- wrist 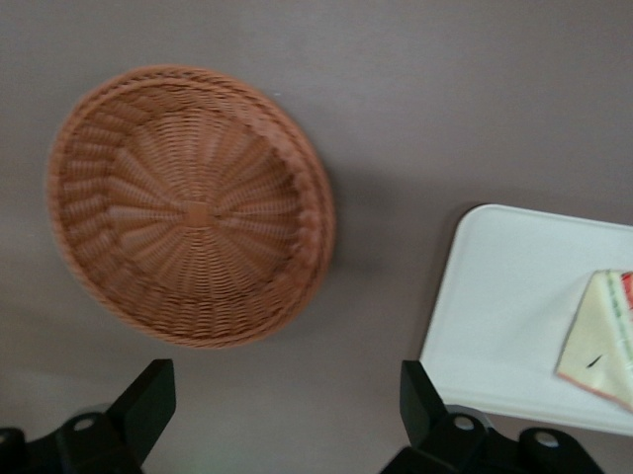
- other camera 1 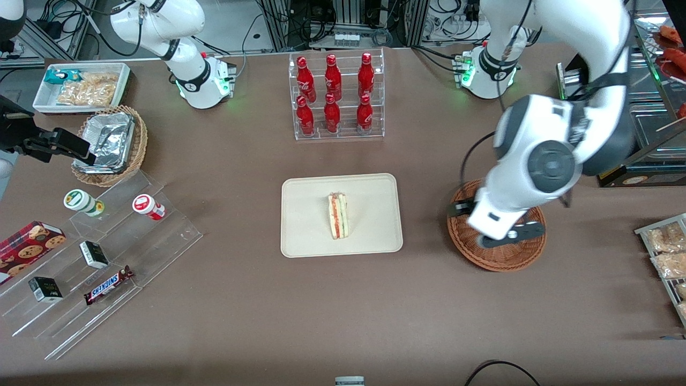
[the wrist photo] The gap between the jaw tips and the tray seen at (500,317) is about 373 millimeters.
